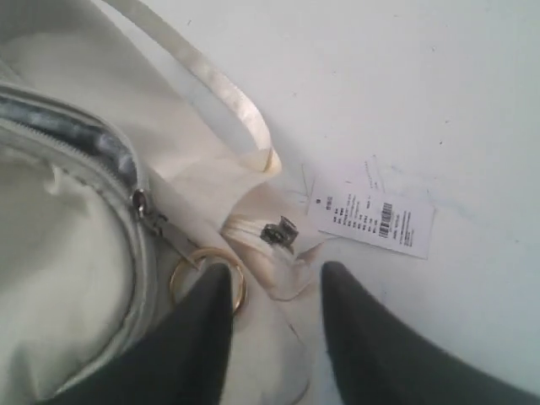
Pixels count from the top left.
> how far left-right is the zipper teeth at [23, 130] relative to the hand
Close to 9.3 cm to the left.
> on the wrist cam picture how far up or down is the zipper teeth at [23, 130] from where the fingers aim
3.8 cm up in the wrist view.
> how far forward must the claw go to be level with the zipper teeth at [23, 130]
5.4 cm.
